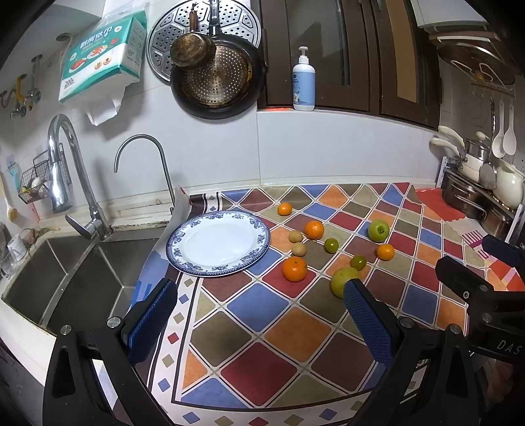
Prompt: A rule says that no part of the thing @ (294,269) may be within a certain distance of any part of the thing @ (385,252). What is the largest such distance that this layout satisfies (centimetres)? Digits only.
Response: 15

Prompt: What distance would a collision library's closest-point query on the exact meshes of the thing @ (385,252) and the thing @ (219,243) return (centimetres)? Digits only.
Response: 21

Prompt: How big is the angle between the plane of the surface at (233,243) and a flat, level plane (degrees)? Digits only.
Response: 2

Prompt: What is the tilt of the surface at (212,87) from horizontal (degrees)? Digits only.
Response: 85

